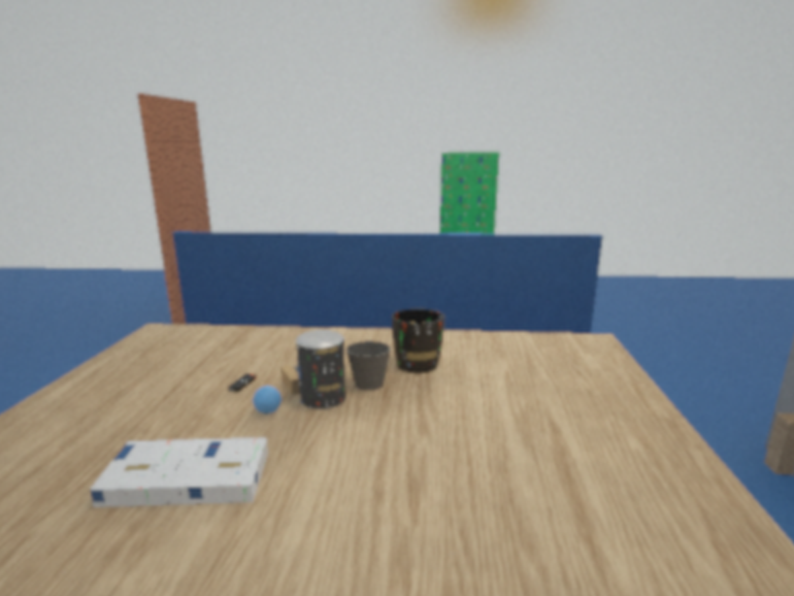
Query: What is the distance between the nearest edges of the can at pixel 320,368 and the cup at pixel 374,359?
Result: 20 millimetres
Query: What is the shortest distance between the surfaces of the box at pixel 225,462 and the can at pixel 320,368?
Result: 133 millimetres
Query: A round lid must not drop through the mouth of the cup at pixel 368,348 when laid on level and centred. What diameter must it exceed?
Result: 71 millimetres
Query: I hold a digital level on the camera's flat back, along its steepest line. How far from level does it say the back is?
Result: 75°
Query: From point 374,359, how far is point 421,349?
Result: 110 millimetres
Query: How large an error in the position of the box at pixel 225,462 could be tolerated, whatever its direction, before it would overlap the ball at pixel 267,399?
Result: 101 millimetres
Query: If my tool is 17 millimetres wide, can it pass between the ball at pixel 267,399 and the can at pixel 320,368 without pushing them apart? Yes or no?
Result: yes
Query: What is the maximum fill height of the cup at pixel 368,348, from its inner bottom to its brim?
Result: 62 millimetres
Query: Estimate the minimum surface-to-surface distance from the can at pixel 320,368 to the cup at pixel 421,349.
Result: 132 millimetres
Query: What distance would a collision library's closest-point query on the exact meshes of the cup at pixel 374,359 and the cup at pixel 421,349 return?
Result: 36 millimetres
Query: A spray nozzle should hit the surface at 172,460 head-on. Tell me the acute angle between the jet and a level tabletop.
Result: 90°
